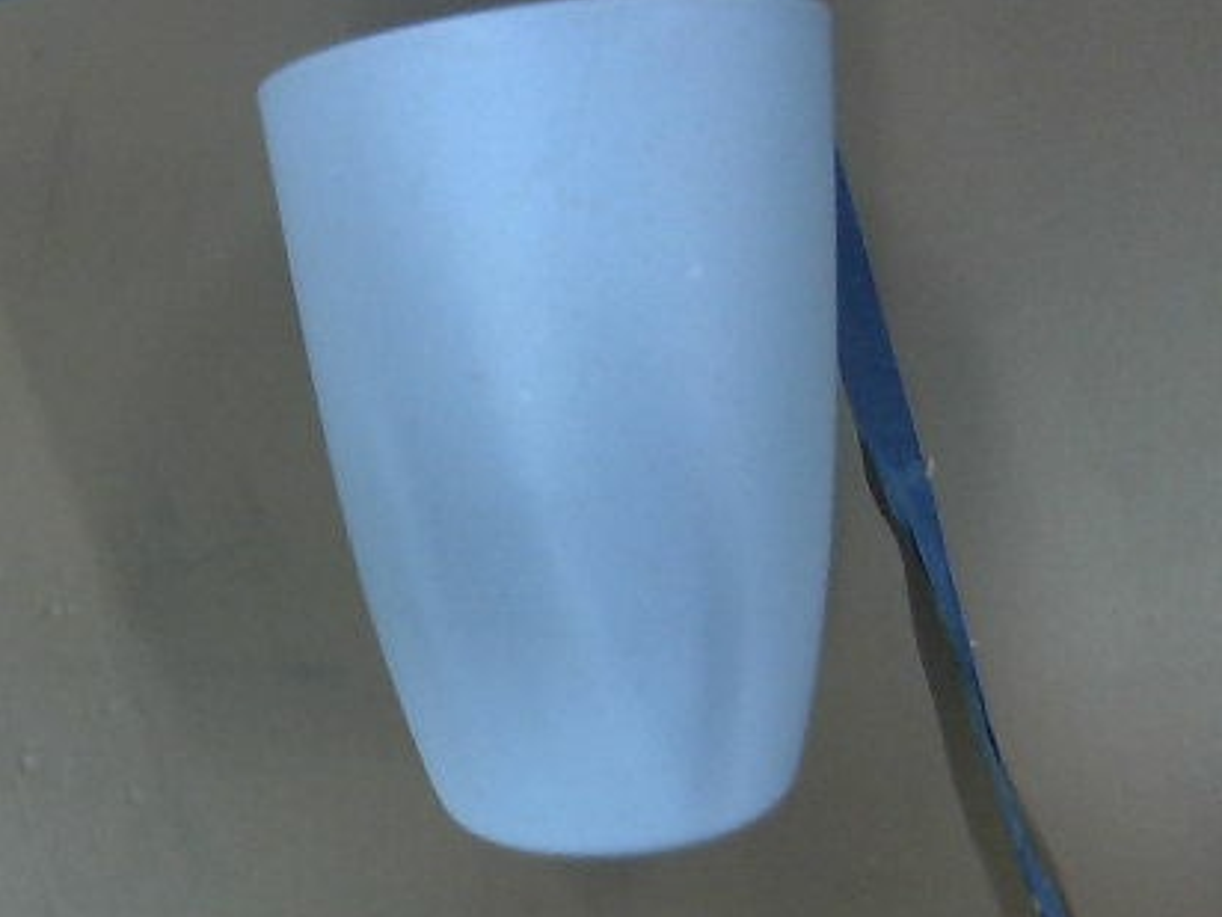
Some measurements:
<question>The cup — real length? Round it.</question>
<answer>11 cm</answer>
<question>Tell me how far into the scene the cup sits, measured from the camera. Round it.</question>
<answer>17 cm</answer>
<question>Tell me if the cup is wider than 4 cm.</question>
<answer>yep</answer>
